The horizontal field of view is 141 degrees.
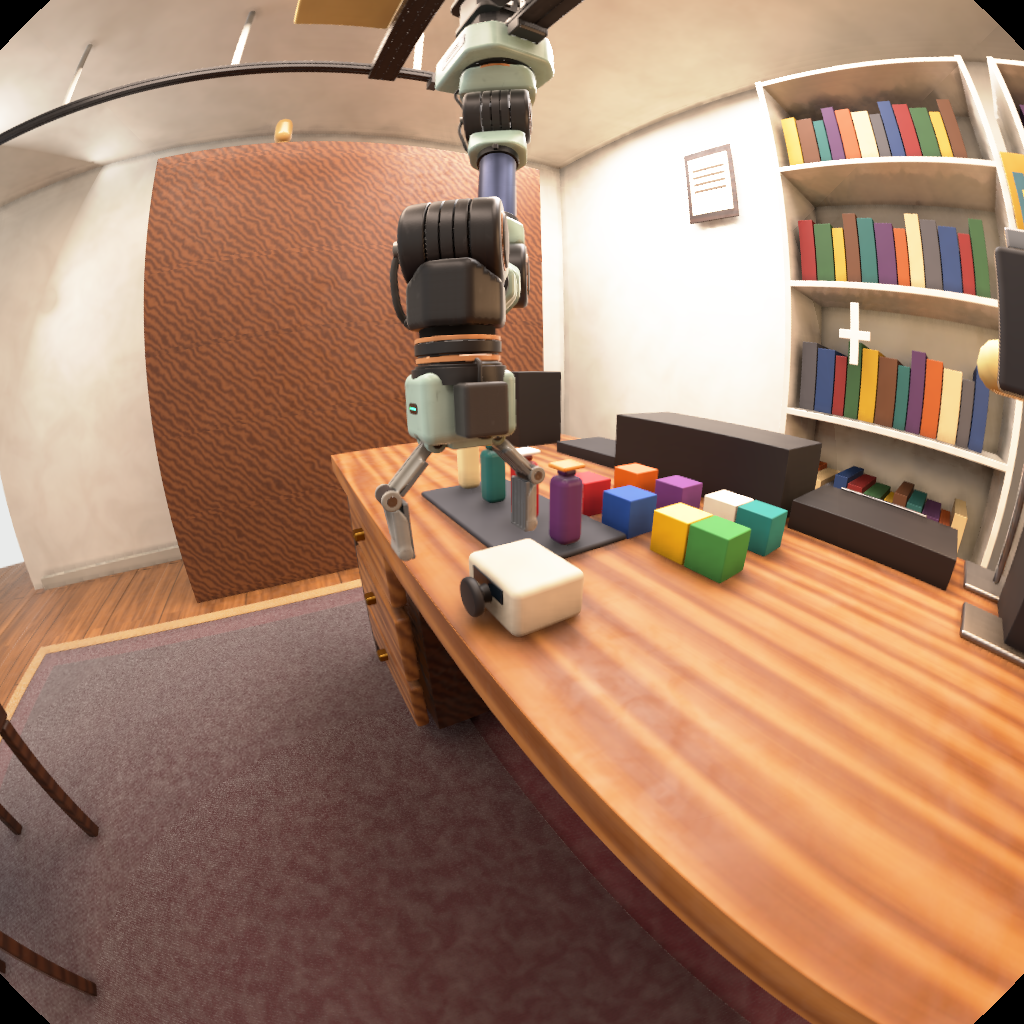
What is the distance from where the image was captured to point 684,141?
1723mm

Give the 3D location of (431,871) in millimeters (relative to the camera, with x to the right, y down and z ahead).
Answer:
(-179, 801, 669)

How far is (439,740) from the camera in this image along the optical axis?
1.061 metres

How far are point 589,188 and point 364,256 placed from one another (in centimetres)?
204.4

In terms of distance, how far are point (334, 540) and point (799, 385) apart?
2.219m

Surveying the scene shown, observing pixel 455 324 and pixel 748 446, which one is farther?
pixel 748 446

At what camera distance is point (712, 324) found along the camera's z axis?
2069 millimetres

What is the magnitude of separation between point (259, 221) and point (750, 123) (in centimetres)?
265.8

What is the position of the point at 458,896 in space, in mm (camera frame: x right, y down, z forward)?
(-114, 820, 612)

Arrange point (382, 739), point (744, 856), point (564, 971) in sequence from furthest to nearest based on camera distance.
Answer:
point (382, 739)
point (564, 971)
point (744, 856)

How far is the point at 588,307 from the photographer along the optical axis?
2.933 metres

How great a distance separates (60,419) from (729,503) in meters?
3.421

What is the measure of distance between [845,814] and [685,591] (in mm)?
301

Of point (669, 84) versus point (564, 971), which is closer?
point (564, 971)

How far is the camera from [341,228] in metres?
1.563

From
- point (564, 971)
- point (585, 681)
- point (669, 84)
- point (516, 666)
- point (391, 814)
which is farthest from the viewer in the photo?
point (669, 84)

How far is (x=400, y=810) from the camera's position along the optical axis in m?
0.826

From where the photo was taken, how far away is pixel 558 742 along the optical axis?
254mm

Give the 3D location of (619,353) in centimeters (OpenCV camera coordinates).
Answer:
(77.5, -114.3, 278.2)

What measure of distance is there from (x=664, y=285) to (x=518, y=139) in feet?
7.269

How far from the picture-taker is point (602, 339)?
2894mm

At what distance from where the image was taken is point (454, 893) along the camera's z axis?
61.9 centimetres

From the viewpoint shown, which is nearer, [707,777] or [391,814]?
[707,777]
